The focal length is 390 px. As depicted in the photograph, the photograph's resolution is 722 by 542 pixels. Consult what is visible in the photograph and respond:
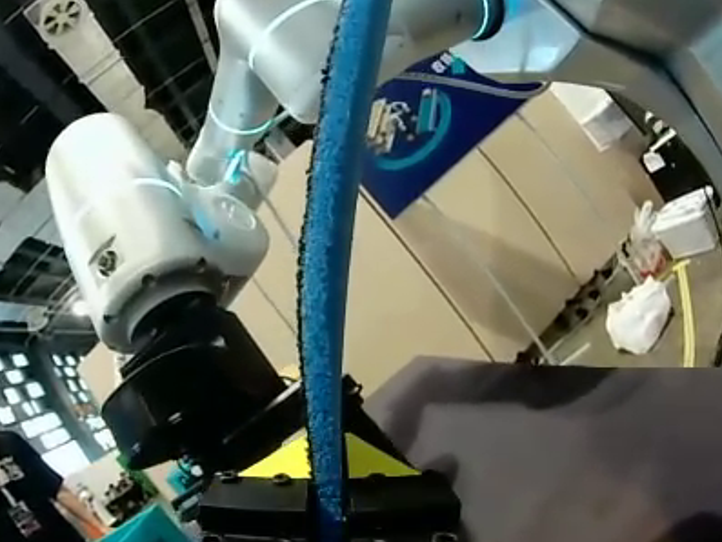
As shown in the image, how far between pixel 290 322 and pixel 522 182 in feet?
5.589

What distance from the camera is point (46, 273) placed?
17.178 feet

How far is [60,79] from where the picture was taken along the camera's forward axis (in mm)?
3401

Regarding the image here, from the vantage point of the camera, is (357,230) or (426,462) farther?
(357,230)

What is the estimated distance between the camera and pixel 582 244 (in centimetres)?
229.9

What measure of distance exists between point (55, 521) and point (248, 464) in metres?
1.496

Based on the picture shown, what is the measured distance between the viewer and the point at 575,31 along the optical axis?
324 mm

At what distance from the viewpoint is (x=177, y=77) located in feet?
15.712

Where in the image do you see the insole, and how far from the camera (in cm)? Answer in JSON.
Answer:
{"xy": [335, 299], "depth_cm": 7.0}

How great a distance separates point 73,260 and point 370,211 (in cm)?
199.7

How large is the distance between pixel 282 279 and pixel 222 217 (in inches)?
76.07

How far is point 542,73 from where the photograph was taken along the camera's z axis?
0.417 metres

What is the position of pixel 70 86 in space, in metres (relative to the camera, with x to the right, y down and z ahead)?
(-3.764, -2.535, 3.562)

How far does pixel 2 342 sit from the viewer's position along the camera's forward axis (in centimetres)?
515.4

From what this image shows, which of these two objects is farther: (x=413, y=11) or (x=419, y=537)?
(x=413, y=11)

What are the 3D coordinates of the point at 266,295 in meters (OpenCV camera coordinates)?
(-0.558, 0.144, 2.223)

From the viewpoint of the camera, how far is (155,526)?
19.56 inches

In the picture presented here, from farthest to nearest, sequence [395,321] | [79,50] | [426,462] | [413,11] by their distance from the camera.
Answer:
[79,50] > [395,321] > [426,462] > [413,11]
